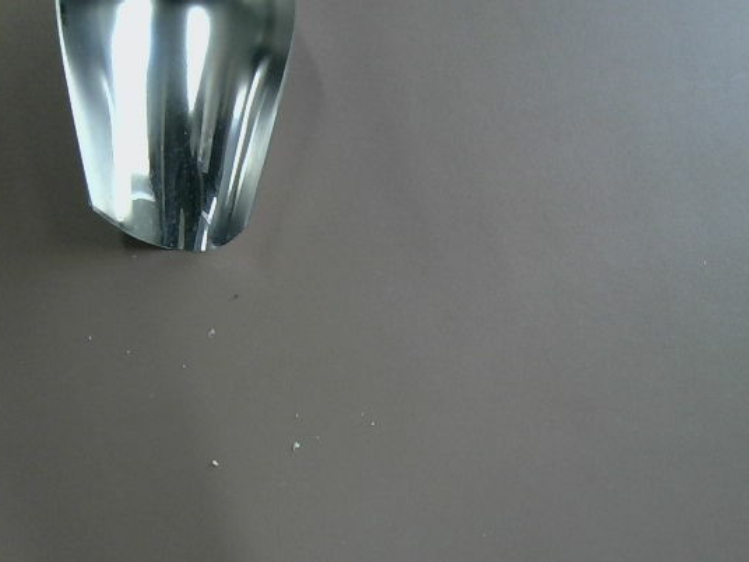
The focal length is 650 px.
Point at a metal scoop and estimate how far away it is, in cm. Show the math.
Pixel: (175, 80)
Endpoints: (76, 125), (273, 125)
Size in the image = 273 − 76 = 197 px
Physical size ≈ 8.1 cm
Depth = focal length × physical size ÷ size in the image = 650 × 8.1 ÷ 197 = 26.7 cm
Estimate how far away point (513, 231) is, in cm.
31.5
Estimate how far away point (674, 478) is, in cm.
32.5
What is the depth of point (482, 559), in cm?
32.0
